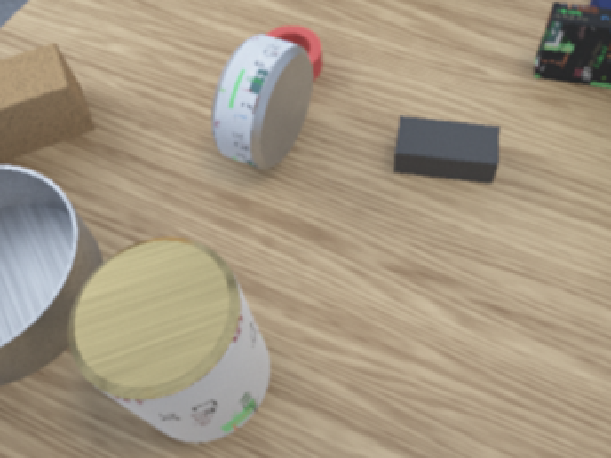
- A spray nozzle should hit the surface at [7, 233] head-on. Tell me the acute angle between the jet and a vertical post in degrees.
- 0 deg.
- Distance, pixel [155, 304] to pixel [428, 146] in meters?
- 0.213 m.
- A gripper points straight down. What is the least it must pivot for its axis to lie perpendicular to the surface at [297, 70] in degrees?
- 90 deg.
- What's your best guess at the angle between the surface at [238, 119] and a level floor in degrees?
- 55 deg.
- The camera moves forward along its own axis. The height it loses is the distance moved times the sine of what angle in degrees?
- 62 deg.
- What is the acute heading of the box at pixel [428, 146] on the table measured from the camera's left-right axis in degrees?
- 11 deg.
